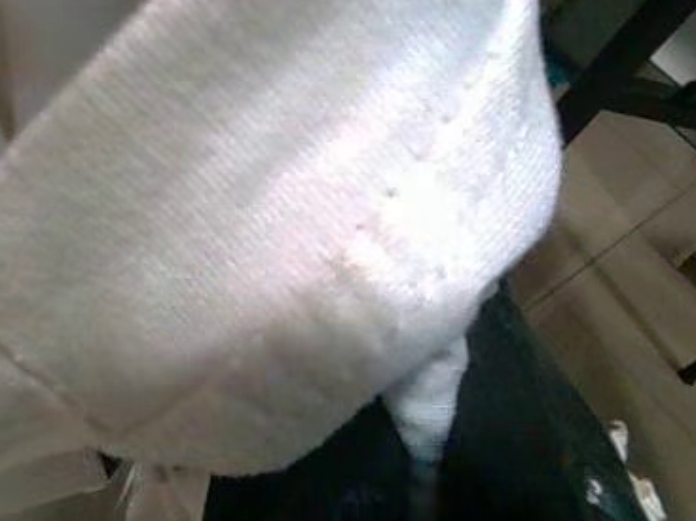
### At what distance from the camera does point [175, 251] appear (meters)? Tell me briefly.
Roughly 0.06 metres.

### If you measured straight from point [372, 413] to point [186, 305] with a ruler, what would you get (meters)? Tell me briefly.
~0.02 metres

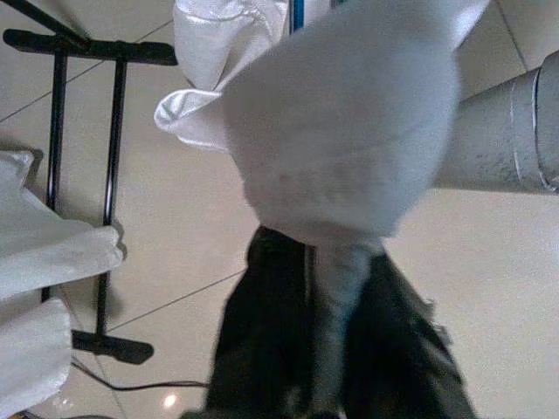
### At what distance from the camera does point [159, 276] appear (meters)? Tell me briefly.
Roughly 0.79 metres.

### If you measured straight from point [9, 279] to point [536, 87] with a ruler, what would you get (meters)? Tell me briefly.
~0.64 metres

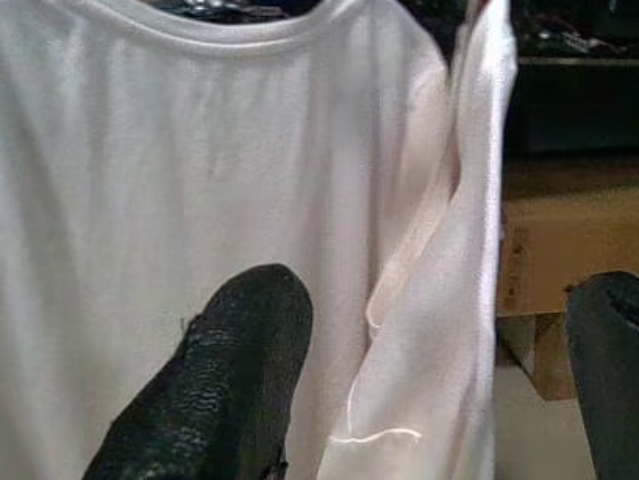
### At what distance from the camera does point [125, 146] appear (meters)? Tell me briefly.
Roughly 0.35 metres.

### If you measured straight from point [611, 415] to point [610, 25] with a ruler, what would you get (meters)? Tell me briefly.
~0.95 metres

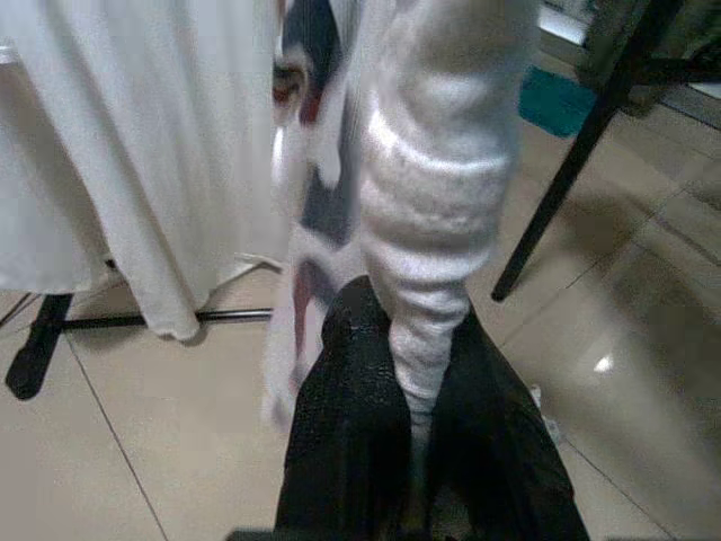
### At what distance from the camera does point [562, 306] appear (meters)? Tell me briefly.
Roughly 0.89 metres.

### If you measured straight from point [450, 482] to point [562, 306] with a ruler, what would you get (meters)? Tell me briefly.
~0.92 metres

